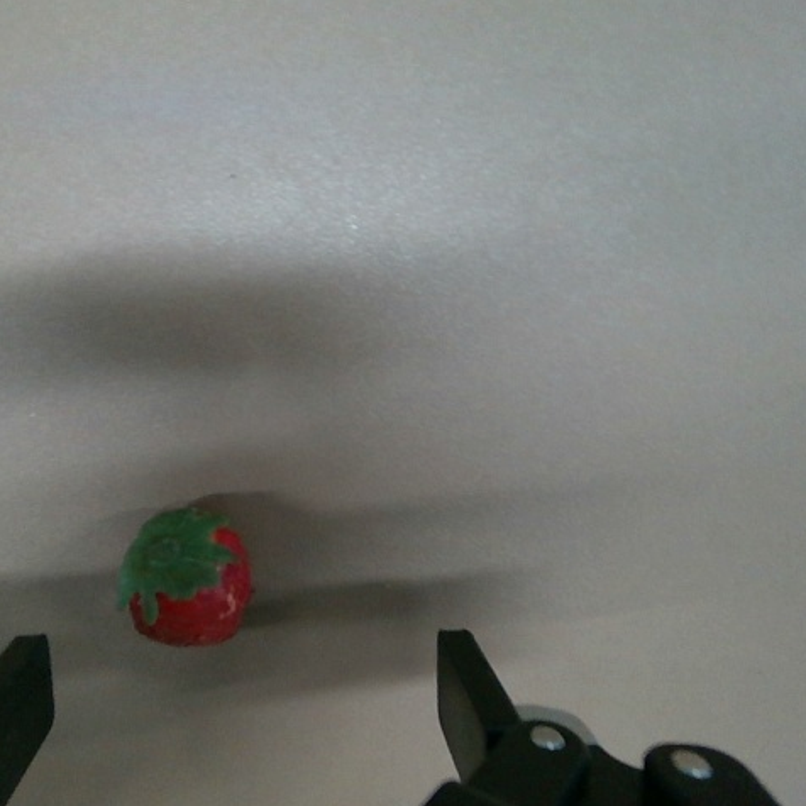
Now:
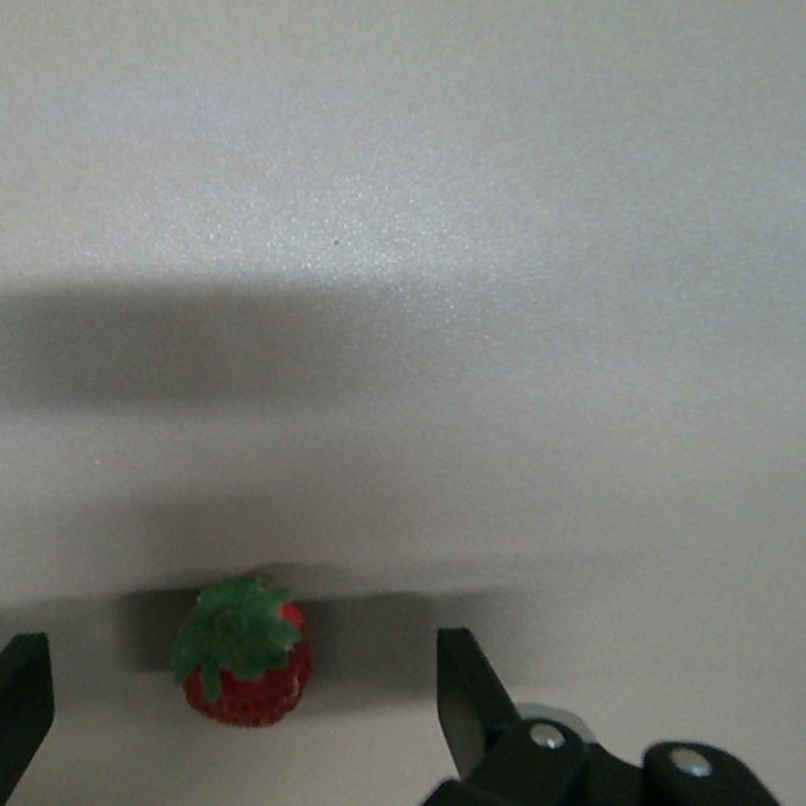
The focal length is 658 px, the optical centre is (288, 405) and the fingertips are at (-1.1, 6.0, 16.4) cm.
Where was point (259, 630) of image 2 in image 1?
[191, 553]
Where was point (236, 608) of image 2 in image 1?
[171, 536]
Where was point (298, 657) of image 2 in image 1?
[233, 577]
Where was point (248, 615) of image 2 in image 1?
[181, 541]
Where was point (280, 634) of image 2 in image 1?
[211, 555]
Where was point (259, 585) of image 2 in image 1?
[194, 513]
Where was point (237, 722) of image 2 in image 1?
[178, 641]
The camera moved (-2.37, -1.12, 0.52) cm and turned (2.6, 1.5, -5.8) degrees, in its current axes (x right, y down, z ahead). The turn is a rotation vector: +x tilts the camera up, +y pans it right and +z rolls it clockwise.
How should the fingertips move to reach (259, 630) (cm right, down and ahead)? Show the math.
Same point in image 1: (191, 553)
Lens distortion: small
Corrected for the turn = (191, 553) rotated by (-2.6, -1.5, 5.8) degrees = (156, 574)
Disparity in x = 156 - 259 = -103 px
Pixels from centre = 156 - 288 = -132 px
Depth = (focal length · move right - pixels from centre · move ahead) / disparity = (658 · (-2.37) - (-132) · 0.52) / (-103) = (-1559.46 - (-68.64)) / (-103) = -1490.82 / (-103) = 14.5 cm
Right of the camera = (x - centre x) · depth / focal length = (259 - 288) · 14.5 / 658 = -0.6 cm
Down from the camera = (y - centre y) · depth / focal length = (630 - 405) · 14.5 / 658 = 5.0 cm
From the fingertips = (right, down, depth) - fingertips = (-0.6, 5.0, 14.5) - (-1.1, 6.0, 16.4) = (0.5, -1.0, -1.9) cm
Would closing now pinch that exact spot? maybe
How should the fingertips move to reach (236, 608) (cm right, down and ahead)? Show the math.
Same point in image 1: (171, 536)
Lens distortion: small
Corrected for the turn = (171, 536) rotated by (-2.6, -1.5, 5.8) degrees = (138, 554)
Disparity in x = 138 - 236 = -98 px
Pixels from centre = 138 - 288 = -150 px
Depth = (focal length · move right - pixels from centre · move ahead) / disparity = (658 · (-2.37) - (-150) · 0.52) / (-98) = (-1559.46 - (-78)) / (-98) = -1481.46 / (-98) = 15.1 cm
Right of the camera = (x - centre x) · depth / focal length = (236 - 288) · 15.1 / 658 = -1.2 cm
Down from the camera = (y - centre y) · depth / focal length = (608 - 405) · 15.1 / 658 = 4.7 cm
From the fingertips = (right, down, depth) - fingertips = (-1.2, 4.7, 15.1) - (-1.1, 6.0, 16.4) = (-0.1, -1.3, -1.3) cm
Would closing now pinch that exact spot? maybe
